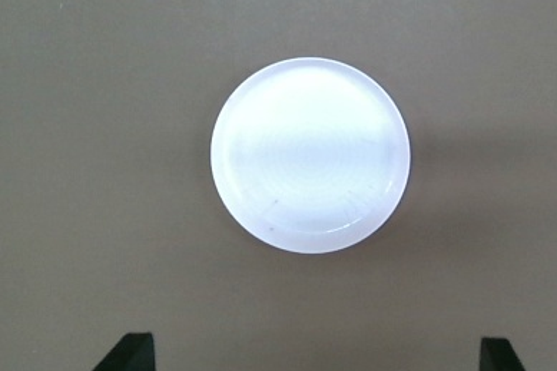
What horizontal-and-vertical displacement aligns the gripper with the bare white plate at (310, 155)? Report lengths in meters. left: 0.03, then up: 0.01
